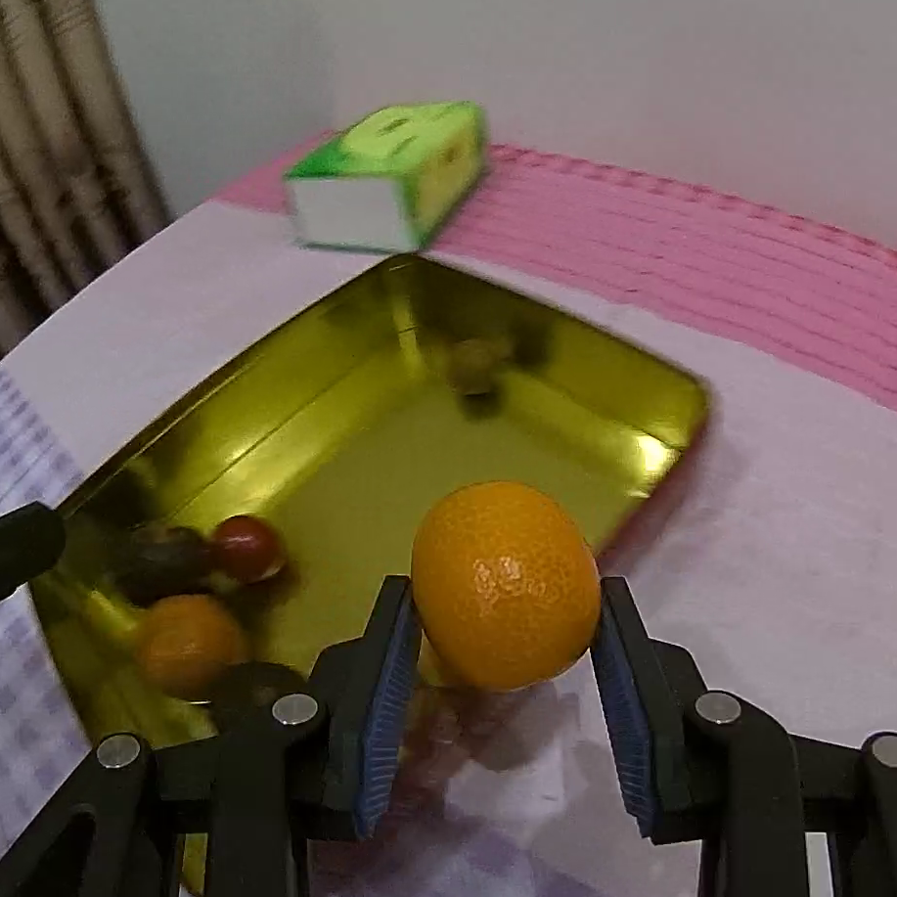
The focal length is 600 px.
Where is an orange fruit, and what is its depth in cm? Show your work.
Pixel: (504, 572)
Edge pixels: (473, 485), (536, 681)
Size in pixels = sqrt((536 - 473)**2 + (681 - 485)**2) = 206 px
Physical size ~ 3.8 cm
Depth = focal length * physical size / size in pixels = 600 * 3.8 / 206 = 11.1 cm
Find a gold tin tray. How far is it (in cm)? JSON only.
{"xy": [340, 426], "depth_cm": 28.0}
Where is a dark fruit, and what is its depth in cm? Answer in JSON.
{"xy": [248, 551], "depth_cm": 21.3}
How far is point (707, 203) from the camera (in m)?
0.387
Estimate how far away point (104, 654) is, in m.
0.202
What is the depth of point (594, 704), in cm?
18.9
